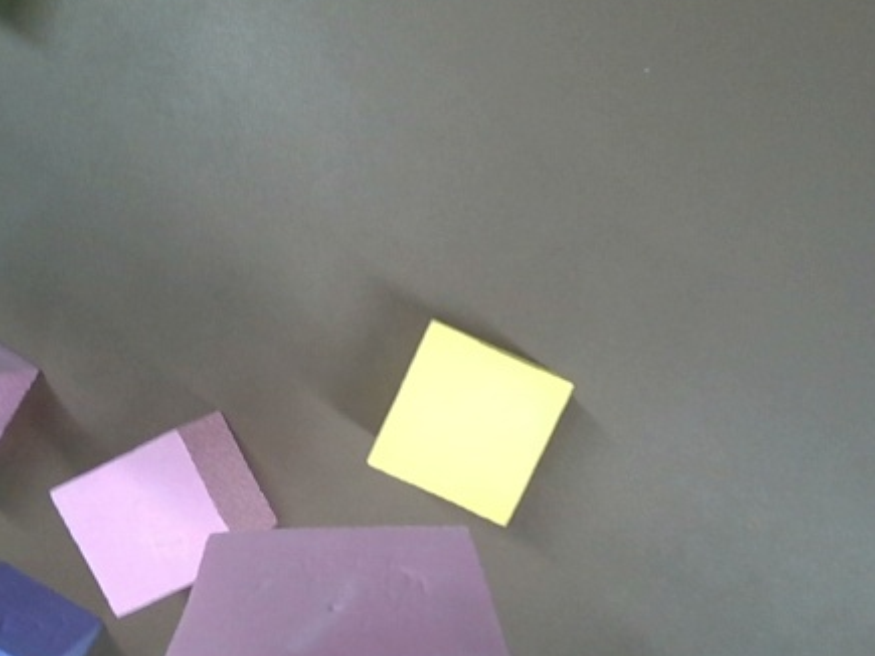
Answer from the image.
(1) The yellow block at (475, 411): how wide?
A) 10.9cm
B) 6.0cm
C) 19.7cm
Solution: B)
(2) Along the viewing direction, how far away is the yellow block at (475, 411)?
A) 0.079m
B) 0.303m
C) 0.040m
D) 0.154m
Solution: B)
